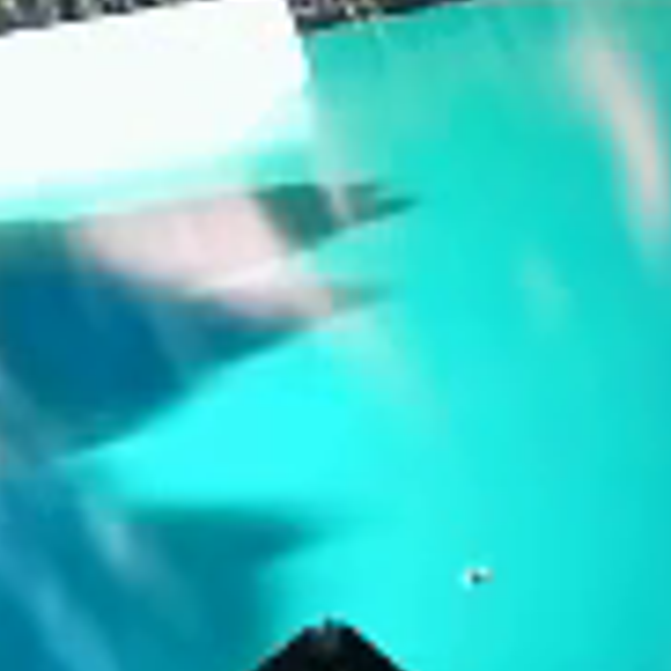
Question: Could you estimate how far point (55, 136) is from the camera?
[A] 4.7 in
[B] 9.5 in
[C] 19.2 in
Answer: C

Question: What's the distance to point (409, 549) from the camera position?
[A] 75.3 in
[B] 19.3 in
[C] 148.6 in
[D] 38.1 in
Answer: B

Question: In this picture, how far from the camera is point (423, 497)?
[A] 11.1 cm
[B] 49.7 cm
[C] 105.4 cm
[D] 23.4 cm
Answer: B

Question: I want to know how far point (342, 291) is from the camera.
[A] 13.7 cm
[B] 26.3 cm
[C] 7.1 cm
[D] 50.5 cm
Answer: D

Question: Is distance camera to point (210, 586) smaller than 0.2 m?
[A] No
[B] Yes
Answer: A

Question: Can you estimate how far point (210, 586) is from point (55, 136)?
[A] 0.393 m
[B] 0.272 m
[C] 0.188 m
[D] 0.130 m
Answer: D

